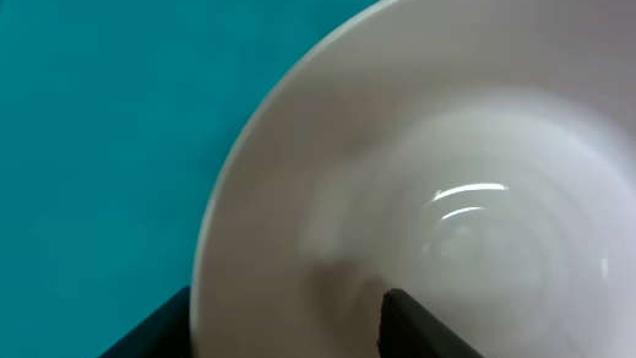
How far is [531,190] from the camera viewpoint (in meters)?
0.105

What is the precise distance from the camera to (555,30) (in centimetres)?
8.7

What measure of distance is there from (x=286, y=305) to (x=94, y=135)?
87mm

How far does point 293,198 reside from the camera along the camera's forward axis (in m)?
0.097

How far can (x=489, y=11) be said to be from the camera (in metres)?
0.085

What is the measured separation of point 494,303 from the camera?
0.107 metres

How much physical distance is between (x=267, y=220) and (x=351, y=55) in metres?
0.042

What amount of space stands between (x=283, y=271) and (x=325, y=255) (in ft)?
0.041

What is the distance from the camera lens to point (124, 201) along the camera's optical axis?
0.419 feet

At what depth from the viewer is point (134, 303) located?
5.00 inches

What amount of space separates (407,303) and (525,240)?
0.042 metres

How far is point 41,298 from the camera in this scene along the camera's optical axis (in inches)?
5.18

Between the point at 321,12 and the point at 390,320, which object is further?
the point at 321,12

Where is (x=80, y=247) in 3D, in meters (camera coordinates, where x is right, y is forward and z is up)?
(-0.081, 0.130, -0.023)

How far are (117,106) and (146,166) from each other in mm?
23

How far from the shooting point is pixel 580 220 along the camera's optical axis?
0.105 metres

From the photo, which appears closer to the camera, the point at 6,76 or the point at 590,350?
the point at 590,350

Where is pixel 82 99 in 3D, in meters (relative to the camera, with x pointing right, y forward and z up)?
(-0.081, 0.130, 0.027)

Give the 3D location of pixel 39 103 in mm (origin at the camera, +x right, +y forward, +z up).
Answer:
(-98, 132, 27)

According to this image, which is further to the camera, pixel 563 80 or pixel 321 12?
pixel 321 12

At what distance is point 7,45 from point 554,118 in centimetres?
17.7
